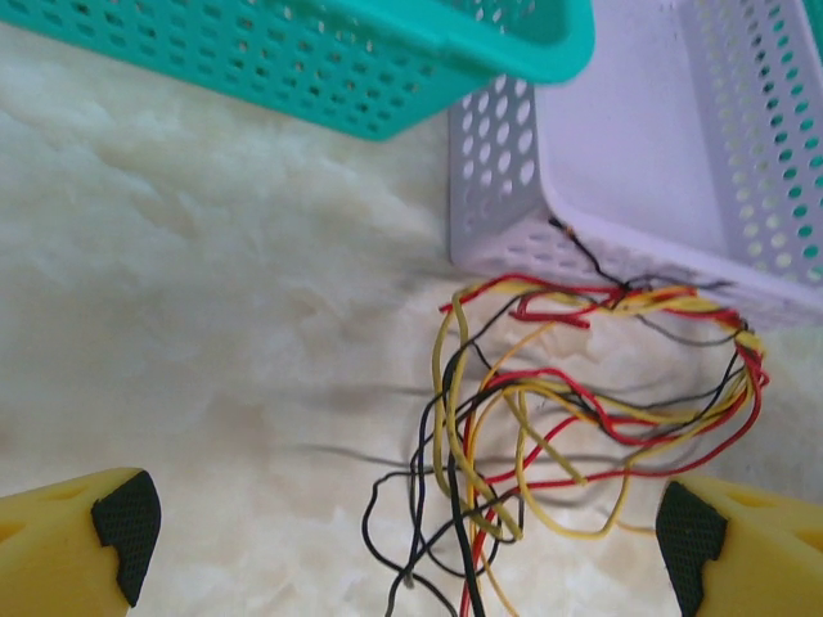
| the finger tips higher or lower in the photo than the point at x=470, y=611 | higher |
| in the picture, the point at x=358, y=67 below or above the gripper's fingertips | above |
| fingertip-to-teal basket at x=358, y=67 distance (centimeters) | 16.1 |
